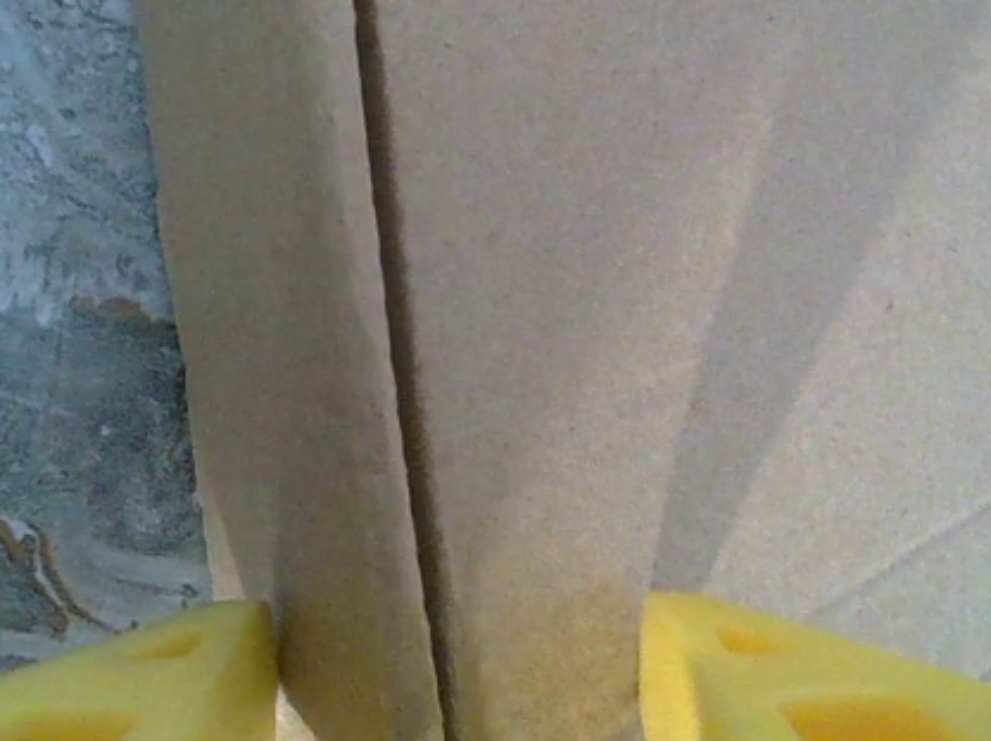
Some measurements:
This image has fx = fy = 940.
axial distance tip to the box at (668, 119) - 0.020 m
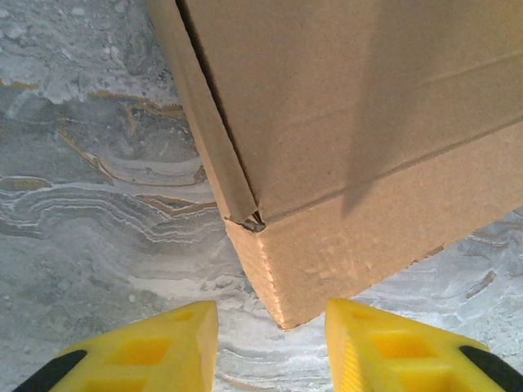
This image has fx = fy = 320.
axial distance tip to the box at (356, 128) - 0.027 m
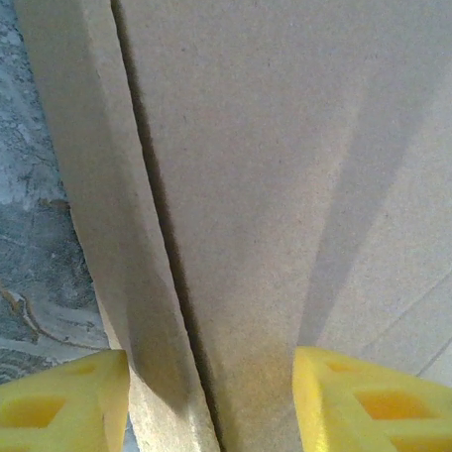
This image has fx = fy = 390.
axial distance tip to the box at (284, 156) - 0.016 m
